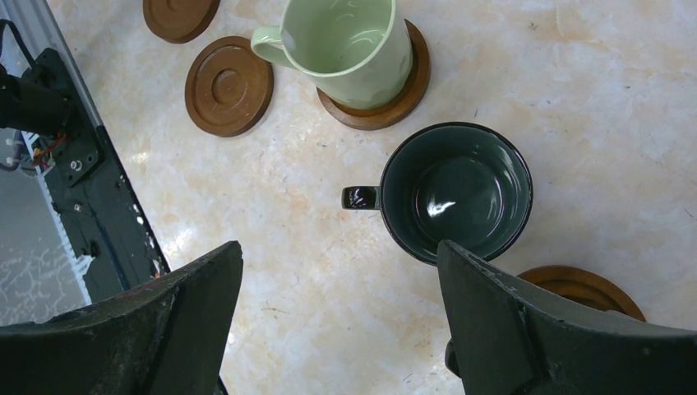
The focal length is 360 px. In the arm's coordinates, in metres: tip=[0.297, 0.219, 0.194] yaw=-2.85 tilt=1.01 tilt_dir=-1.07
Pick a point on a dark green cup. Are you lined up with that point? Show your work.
Dark green cup: at (454, 192)
Going straight down, the gripper lands at: (404, 244)
Gap right in the picture: about 0.044 m
Gap up in the picture: about 0.042 m
Picture right, in the arm's axes = (cos(yaw), sin(yaw)) = (cos(-2.85), sin(-2.85)) = (-0.958, -0.287)
Picture up, in the arm's axes = (-sin(yaw), cos(yaw)) = (0.287, -0.958)
Move = gap right * picture right + gap up * picture up = 0.044 * (-0.958, -0.287) + 0.042 * (0.287, -0.958) = (-0.030, -0.053) m
New position = tip + move = (0.297, 0.219) + (-0.030, -0.053) = (0.267, 0.166) m
Distance to move = sqrt((-0.030)^2 + (-0.053)^2) = 0.061 m
Lined up (within 0.02 m)? 0.061 >= 0.02, so no
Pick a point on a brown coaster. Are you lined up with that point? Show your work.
Brown coaster: at (177, 18)
Going straight down, the gripper lands at: (404, 244)
Gap right in the picture: about -0.262 m
Gap up in the picture: about 0.260 m
Picture right, in the arm's axes = (cos(yaw), sin(yaw)) = (cos(-2.85), sin(-2.85)) = (-0.958, -0.287)
Picture up, in the arm's axes = (-sin(yaw), cos(yaw)) = (0.287, -0.958)
Move = gap right * picture right + gap up * picture up = -0.262 * (-0.958, -0.287) + 0.260 * (0.287, -0.958) = (0.326, -0.174) m
New position = tip + move = (0.297, 0.219) + (0.326, -0.174) = (0.623, 0.045) m
Distance to move = sqrt(0.326^2 + (-0.174)^2) = 0.370 m
Lined up (within 0.02 m)? 0.370 >= 0.02, so no
